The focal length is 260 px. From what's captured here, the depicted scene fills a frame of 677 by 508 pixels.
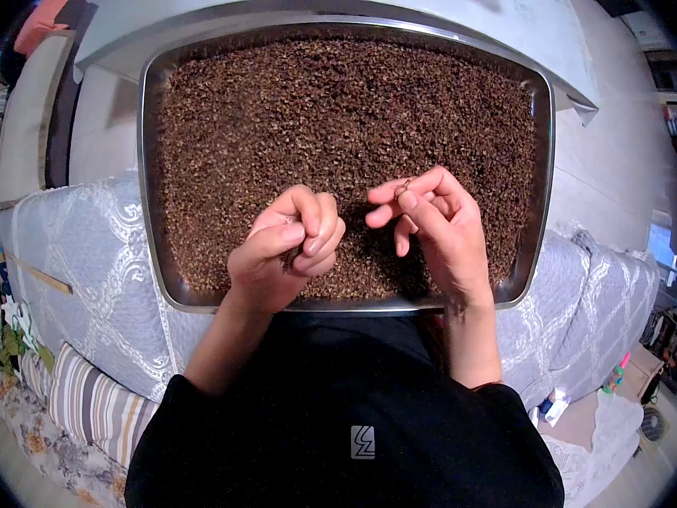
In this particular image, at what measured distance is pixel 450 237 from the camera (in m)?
0.199

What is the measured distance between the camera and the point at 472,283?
0.719 feet

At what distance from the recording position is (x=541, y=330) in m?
0.489

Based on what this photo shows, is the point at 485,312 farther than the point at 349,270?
No

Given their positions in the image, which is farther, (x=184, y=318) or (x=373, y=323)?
(x=184, y=318)

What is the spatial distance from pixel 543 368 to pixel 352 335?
2.183 ft

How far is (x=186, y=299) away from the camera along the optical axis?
0.343 metres

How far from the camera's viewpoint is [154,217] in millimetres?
317

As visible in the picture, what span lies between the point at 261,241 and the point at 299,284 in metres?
0.089

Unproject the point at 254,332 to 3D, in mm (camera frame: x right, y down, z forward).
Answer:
(-92, 86, 268)

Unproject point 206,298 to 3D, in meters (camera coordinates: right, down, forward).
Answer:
(-0.210, 0.070, 0.373)

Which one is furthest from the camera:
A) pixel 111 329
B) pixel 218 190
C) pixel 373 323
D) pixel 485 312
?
pixel 111 329

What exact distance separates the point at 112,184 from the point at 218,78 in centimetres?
36.0

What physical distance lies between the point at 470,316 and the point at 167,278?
409 mm

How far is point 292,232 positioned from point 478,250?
0.161 metres

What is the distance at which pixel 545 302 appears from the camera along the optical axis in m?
0.469

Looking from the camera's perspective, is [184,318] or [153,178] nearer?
[153,178]

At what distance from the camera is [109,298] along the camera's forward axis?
0.406 meters

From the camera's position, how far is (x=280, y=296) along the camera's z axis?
10.02 inches

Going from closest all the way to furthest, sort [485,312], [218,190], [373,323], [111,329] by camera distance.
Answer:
[485,312] < [218,190] < [373,323] < [111,329]

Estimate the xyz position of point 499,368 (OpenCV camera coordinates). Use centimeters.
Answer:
(24.1, 16.9, 30.6)

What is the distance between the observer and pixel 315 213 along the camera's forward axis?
196 mm

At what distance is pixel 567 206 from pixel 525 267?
0.865 meters
